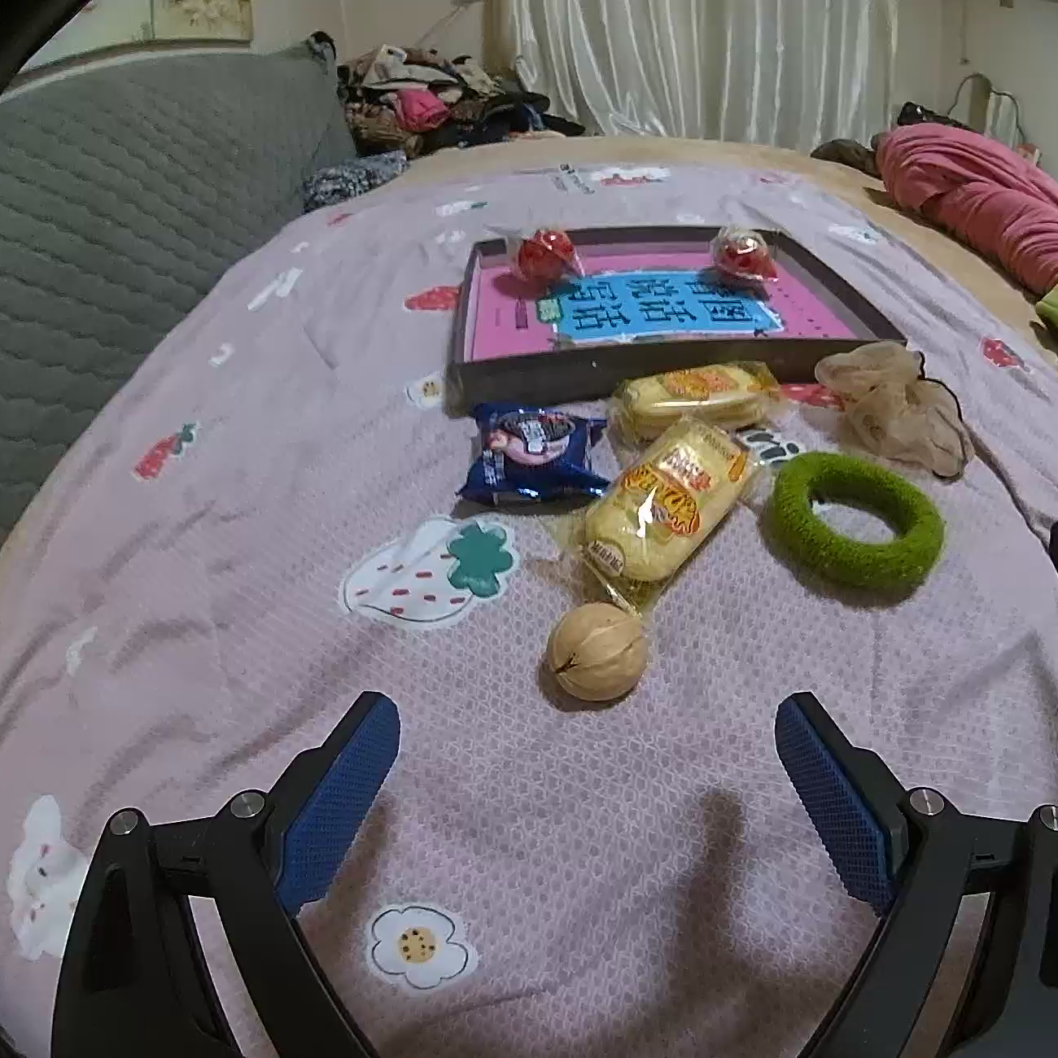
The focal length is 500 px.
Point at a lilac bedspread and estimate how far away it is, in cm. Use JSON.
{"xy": [192, 530], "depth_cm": 21.5}
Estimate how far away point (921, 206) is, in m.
0.633
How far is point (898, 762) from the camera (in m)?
0.139
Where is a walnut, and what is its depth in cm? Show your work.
Position in the image: (597, 651)
Opposite edges: (558, 621), (639, 679)
Apparent size = √((639 - 558)² + (679 - 621)²) = 100 px
Actual size ≈ 3.3 cm
Distance from the camera = focal length × actual size / apparent size = 500 × 3.3 / 100 = 16.5 cm
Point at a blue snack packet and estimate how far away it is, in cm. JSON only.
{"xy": [531, 455], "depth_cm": 21.7}
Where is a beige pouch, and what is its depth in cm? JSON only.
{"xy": [897, 406], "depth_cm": 22.1}
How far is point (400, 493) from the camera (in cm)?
23.2
